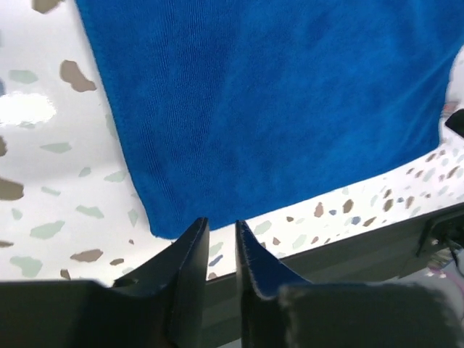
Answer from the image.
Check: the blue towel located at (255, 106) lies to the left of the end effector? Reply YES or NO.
NO
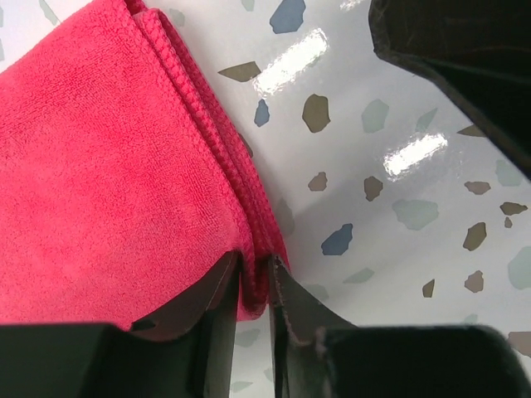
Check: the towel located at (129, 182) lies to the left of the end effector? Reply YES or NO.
YES
